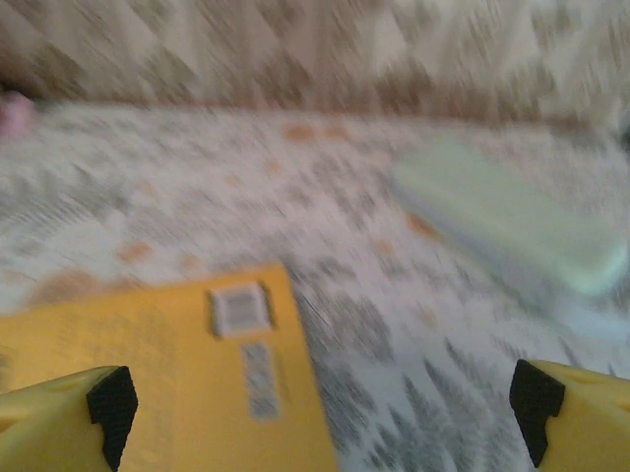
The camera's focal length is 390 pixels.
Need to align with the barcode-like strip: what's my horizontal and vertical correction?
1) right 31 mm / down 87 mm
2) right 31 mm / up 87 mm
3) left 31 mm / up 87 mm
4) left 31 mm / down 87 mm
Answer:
4
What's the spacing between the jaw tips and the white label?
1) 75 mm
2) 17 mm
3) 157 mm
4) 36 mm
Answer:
3
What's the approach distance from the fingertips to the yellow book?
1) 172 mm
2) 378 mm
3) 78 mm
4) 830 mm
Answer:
3
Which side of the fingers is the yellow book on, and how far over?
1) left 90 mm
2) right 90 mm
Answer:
1
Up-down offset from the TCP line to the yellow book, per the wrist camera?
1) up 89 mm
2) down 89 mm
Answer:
2
